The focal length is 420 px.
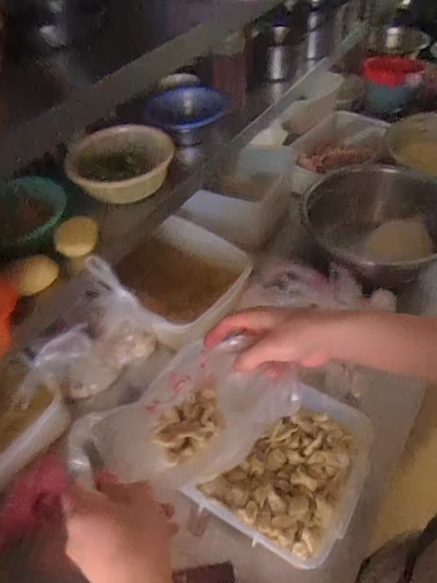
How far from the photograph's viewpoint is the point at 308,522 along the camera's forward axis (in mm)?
558

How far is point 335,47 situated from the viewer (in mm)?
1168

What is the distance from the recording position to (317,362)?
43.8cm

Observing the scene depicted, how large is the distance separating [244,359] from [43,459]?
17.92 inches

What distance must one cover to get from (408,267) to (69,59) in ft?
2.179

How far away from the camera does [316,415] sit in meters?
0.639

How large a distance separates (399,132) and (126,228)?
699 millimetres

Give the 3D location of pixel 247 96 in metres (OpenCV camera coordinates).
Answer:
(0.069, -0.463, 1.006)

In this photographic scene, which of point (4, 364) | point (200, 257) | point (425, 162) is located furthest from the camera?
point (425, 162)

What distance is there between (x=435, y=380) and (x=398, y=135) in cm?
80.1

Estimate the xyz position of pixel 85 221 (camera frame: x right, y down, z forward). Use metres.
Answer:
(-0.203, -0.108, 0.649)

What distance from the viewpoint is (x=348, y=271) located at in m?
0.772

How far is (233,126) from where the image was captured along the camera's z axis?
90.8 cm

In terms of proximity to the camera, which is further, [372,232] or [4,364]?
[372,232]

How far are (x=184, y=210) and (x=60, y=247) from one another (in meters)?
0.320

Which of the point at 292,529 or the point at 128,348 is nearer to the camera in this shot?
the point at 292,529

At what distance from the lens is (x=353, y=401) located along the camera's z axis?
2.253ft

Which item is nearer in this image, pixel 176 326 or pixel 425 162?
pixel 176 326

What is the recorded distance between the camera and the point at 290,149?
3.406 ft

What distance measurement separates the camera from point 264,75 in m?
1.006

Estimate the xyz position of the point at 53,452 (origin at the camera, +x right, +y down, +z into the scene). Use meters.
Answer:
(-0.270, 0.263, 0.694)

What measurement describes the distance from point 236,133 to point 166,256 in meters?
0.312

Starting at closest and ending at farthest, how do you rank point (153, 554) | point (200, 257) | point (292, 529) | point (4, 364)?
point (153, 554)
point (292, 529)
point (4, 364)
point (200, 257)
